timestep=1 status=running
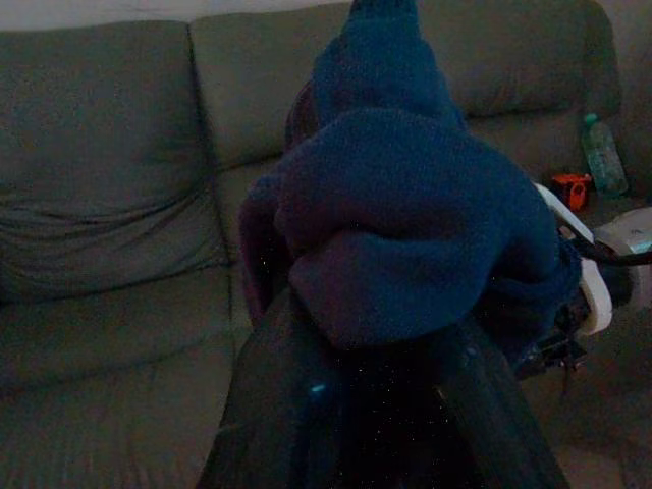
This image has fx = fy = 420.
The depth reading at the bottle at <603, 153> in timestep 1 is 1122 mm.
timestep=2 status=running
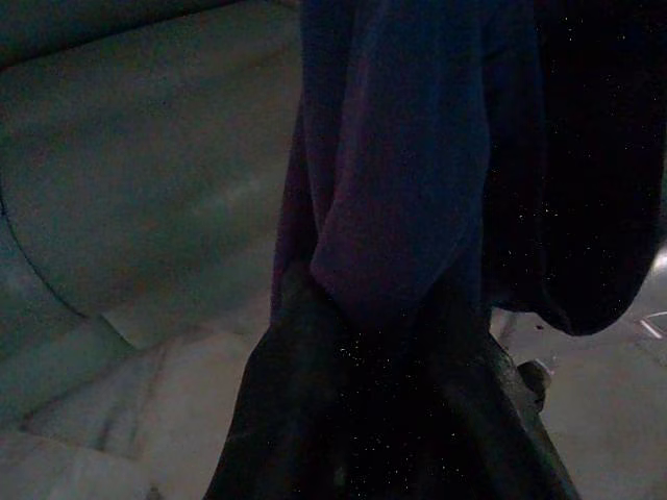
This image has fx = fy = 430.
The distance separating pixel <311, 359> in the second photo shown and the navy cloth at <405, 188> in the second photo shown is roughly 27 mm.
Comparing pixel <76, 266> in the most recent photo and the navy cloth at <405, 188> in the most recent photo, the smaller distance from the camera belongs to the navy cloth at <405, 188> in the most recent photo.
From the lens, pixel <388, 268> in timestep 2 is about 62 mm away.
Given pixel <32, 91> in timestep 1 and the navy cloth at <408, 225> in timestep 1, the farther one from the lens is pixel <32, 91> in timestep 1.
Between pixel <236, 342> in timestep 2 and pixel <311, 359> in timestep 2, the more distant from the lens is pixel <236, 342> in timestep 2.
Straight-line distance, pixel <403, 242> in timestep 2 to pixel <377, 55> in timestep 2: 27 mm.
